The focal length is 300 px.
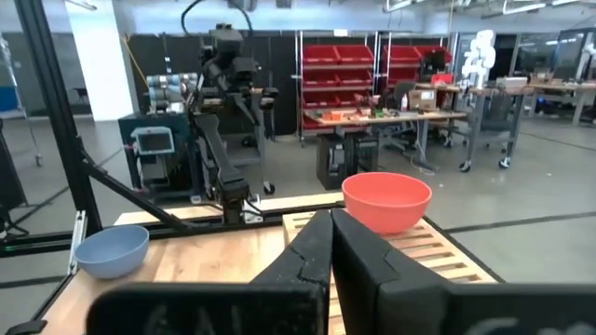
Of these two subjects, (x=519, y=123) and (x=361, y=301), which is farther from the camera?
(x=519, y=123)

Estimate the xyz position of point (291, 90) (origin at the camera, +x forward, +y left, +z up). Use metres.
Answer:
(3.709, 0.119, 0.958)

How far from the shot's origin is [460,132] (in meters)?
2.900

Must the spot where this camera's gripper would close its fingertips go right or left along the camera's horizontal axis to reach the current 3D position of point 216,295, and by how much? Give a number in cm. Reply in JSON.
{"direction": "left", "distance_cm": 2.0}

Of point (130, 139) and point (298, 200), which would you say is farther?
point (130, 139)

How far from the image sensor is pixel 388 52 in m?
3.472

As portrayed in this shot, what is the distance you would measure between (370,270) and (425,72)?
3.680 meters

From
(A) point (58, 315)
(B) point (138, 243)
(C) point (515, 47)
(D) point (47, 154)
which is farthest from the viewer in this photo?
(C) point (515, 47)

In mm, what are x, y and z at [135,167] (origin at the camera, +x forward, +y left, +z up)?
(2761, 1528, 16)

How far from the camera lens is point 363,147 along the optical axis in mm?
2811

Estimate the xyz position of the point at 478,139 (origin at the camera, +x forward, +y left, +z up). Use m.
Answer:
(2.871, -1.689, 0.284)

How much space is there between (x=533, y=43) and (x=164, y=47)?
205.73 inches

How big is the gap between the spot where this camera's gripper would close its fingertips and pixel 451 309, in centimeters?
7.4

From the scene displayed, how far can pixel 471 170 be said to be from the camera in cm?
348.0

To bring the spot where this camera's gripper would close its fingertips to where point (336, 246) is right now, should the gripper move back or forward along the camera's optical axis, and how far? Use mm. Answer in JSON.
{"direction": "back", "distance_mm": 22}

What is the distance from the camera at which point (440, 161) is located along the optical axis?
3.812 meters

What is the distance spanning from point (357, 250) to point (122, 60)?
17.671 ft

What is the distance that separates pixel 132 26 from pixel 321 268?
5.698m

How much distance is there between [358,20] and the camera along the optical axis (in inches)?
181.61

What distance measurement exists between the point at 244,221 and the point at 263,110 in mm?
328

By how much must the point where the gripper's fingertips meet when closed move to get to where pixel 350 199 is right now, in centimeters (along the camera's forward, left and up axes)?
(38.0, -6.9, -3.1)

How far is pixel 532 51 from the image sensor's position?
14.486ft

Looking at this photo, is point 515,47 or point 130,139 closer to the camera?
point 130,139

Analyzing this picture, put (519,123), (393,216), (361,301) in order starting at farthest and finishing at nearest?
(519,123) → (393,216) → (361,301)

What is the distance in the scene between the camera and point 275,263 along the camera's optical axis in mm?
66

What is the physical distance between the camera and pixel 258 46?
3618 mm

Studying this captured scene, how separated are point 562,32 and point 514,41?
1.774ft
